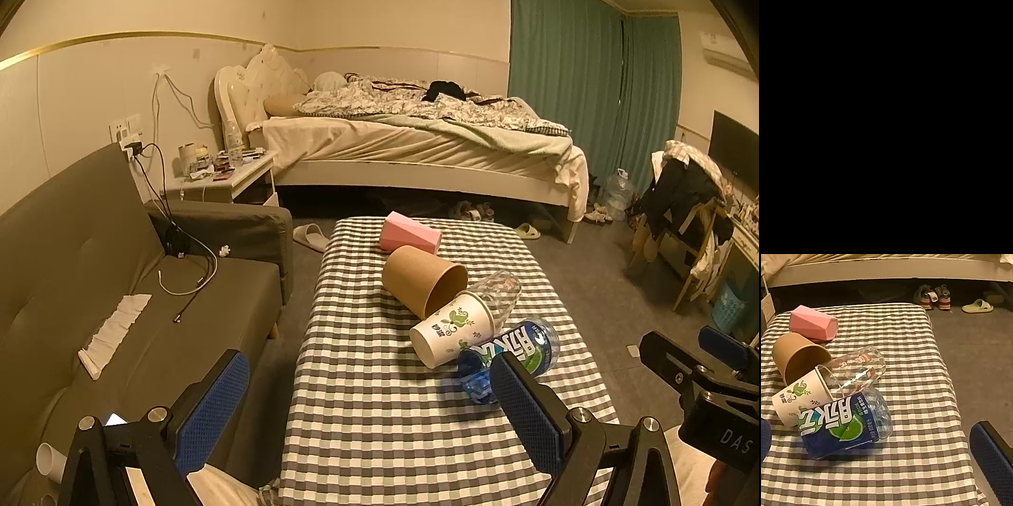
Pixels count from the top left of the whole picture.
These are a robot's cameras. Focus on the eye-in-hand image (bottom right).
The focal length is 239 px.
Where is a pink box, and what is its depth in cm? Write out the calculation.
Position in the image: (814, 322)
Opposite edges: (790, 316), (837, 333)
Span in pixels = sqrt((837 - 790)^2 + (333 - 316)^2) = 50 px
Actual span: about 10.9 cm
Distance = focal length * actual span / span in pixels = 239 * 10.9 / 50 = 52.1 cm
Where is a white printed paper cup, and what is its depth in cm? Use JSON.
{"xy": [798, 398], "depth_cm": 31.0}
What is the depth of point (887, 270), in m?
1.43
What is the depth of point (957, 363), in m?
1.17
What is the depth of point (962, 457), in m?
0.28
